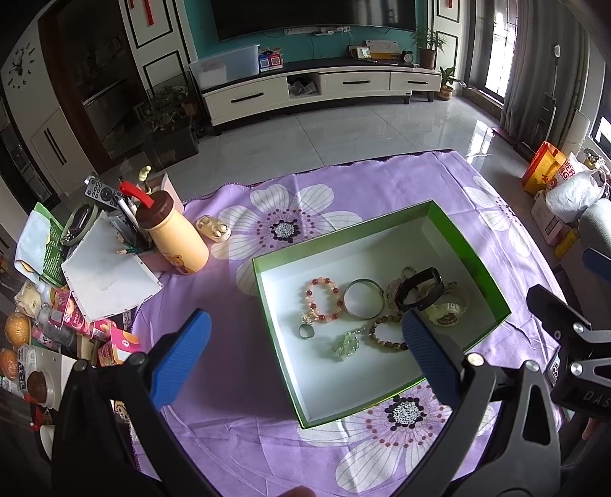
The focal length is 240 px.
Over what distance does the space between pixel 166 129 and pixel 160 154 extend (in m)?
0.216

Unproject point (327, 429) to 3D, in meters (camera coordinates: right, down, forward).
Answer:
(0.026, 0.223, 0.215)

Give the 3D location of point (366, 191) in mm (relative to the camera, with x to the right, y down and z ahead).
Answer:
(118, -99, 439)

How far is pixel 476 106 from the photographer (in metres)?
1.795

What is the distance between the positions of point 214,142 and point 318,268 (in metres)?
1.592

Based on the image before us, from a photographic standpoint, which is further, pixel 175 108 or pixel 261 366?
pixel 175 108

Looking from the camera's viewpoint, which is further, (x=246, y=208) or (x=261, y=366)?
(x=246, y=208)

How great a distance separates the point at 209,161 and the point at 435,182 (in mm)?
1371

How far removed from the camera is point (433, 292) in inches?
10.10

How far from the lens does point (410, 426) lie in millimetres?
201

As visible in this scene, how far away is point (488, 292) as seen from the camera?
23.5 cm

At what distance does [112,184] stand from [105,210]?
1859 mm

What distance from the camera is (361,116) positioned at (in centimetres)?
156.4

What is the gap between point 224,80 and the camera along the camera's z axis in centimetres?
127.6

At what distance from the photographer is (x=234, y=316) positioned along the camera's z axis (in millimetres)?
315

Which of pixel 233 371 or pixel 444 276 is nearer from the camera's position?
pixel 233 371

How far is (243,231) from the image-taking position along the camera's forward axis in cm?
40.7
